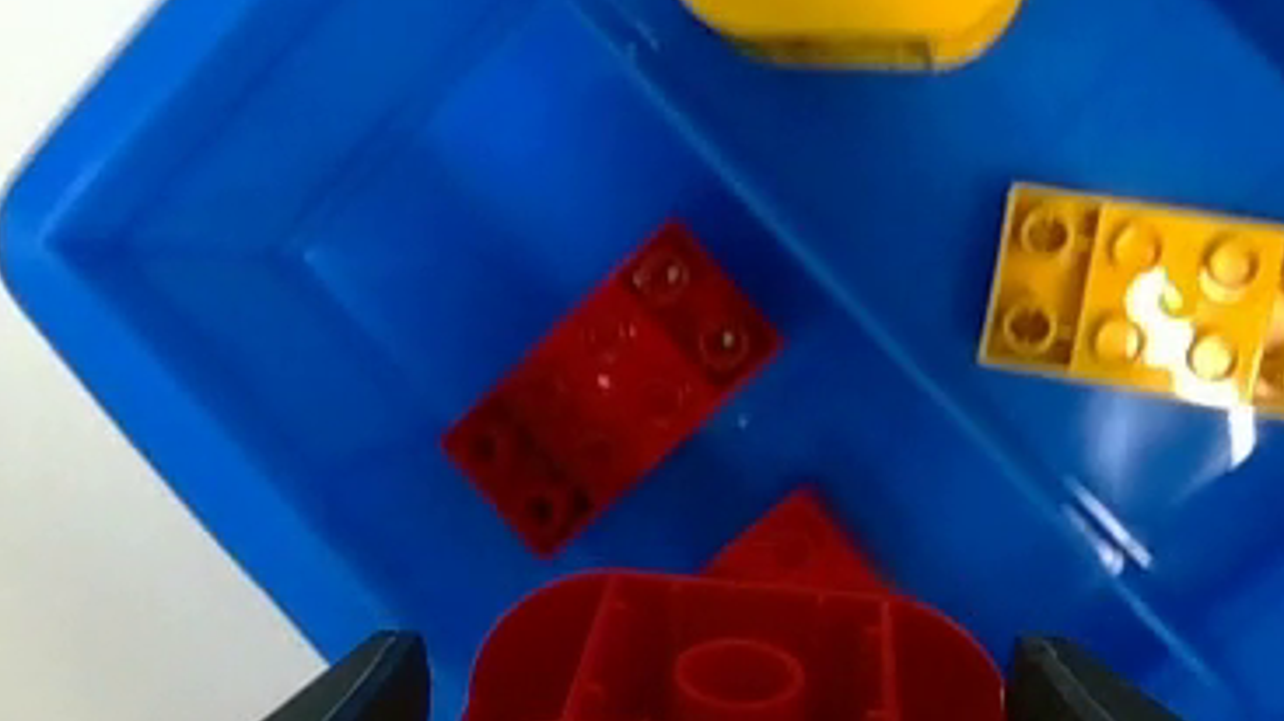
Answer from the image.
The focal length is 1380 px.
Image-space vertical direction of the red lego seen at (662, 341) relative to the blue tray seen at (414, 106): up or down? Down.
in the image, relative to the blue tray seen at (414, 106), is the red lego seen at (662, 341) left or right? Right.
Does the red lego seen at (662, 341) have a width below 1.7 centimetres? No.
